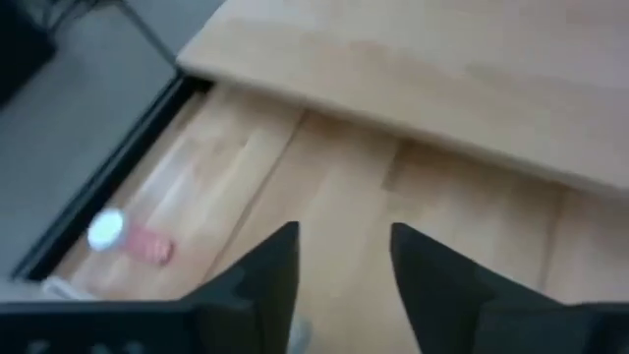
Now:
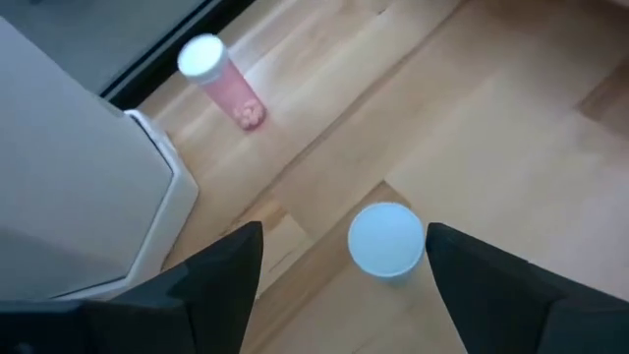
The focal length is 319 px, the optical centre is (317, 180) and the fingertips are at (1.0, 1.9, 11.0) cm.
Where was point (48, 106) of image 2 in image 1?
out of view
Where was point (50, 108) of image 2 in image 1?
out of view
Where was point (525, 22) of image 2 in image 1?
[339, 134]
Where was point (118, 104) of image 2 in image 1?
[35, 277]
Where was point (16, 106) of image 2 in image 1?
out of view
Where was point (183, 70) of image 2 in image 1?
[91, 241]
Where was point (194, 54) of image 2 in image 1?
[99, 230]
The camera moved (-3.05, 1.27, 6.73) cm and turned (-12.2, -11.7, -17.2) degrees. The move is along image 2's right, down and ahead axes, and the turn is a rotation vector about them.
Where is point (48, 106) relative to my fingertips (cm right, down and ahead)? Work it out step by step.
Match in image 1: out of view, so can't triangulate
Depth ≈ 13.1 cm
Right of the camera ≈ -11.2 cm
Down from the camera ≈ -3.1 cm
Offset = (right, down, depth) - fingertips = (-11.2, -3.1, 13.1) - (1.0, 1.9, 11.0) = (-12.2, -5.0, 2.1) cm
Between the fingers? no
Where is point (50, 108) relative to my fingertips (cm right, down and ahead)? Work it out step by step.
Match in image 1: out of view, so can't triangulate
Depth ≈ 13.1 cm
Right of the camera = (x - centre x) · depth / focal length = (50 - 317) · 13.1 / 319 = -11.0 cm
Down from the camera = (y - centre y) · depth / focal length = (108 - 180) · 13.1 / 319 = -3.0 cm
Offset = (right, down, depth) - fingertips = (-11.0, -3.0, 13.1) - (1.0, 1.9, 11.0) = (-12.0, -4.9, 2.1) cm
Between the fingers? no
